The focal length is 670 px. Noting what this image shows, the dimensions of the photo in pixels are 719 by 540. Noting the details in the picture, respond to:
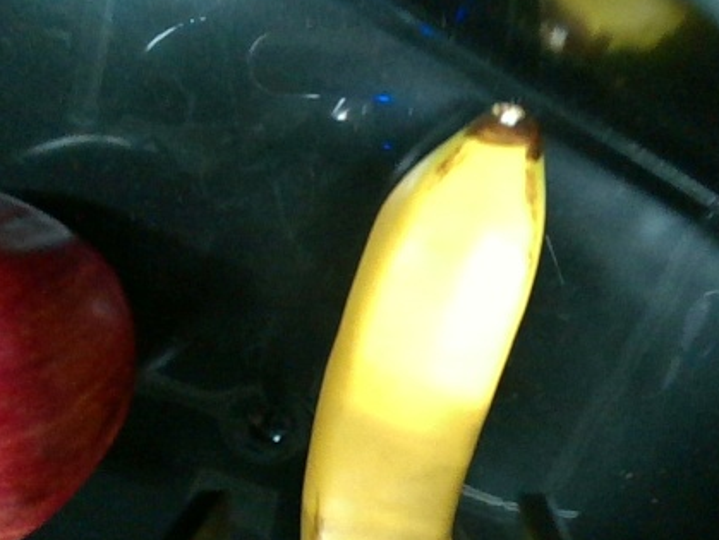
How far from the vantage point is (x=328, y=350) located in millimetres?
172

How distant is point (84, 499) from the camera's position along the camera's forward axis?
19.2 cm

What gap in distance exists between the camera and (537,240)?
0.127 m

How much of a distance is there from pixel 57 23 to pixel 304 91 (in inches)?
2.21

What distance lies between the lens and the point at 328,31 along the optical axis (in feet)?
0.489

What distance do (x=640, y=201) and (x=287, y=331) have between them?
9.3 centimetres

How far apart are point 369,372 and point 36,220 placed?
0.248ft

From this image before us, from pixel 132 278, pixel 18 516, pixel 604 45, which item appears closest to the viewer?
pixel 18 516

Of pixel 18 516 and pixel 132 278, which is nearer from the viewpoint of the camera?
pixel 18 516

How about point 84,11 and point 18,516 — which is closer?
point 18,516

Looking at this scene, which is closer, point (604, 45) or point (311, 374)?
point (604, 45)

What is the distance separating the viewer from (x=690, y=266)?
0.517ft

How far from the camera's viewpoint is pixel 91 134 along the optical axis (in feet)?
0.526

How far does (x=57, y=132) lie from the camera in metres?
0.161

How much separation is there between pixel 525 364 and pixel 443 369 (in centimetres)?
5.1

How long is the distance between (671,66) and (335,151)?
0.079m

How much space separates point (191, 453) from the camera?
0.184 meters

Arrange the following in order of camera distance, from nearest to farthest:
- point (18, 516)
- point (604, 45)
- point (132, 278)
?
point (18, 516)
point (604, 45)
point (132, 278)

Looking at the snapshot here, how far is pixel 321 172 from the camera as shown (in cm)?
15.8

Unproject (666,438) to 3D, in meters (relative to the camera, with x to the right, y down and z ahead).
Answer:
(0.083, 0.046, 0.172)

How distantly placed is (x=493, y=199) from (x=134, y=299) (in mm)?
97

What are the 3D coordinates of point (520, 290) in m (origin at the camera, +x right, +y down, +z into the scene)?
(0.031, 0.004, 0.127)

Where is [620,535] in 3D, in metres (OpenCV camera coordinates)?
(0.075, 0.077, 0.182)
